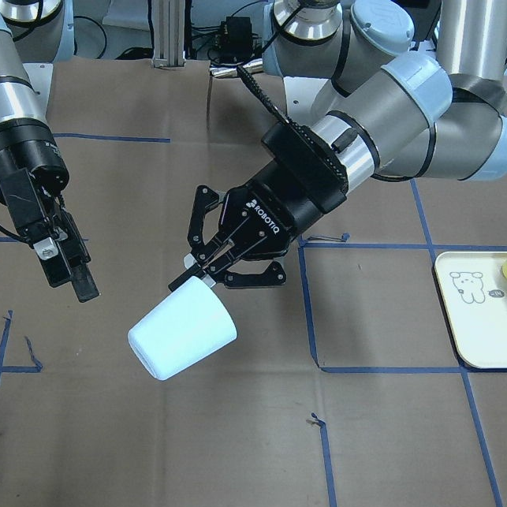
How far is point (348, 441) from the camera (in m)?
0.812
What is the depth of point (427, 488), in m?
0.781
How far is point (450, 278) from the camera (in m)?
0.955
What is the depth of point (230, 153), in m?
1.085
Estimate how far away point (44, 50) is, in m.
0.950
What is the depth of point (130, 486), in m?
0.765
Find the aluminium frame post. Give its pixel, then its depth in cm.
(168, 16), 109.2 cm
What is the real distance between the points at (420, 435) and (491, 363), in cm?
17.6
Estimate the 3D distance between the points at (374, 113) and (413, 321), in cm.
49.4
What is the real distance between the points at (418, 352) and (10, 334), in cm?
65.5
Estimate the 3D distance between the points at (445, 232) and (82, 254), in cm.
71.8
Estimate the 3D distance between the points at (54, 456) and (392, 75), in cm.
64.5
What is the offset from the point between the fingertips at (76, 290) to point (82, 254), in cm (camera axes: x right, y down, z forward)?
-0.5, -3.8, 4.9
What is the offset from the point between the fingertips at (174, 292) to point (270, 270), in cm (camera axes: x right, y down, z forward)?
9.3, -2.2, -1.1
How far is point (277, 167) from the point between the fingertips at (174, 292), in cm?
15.6
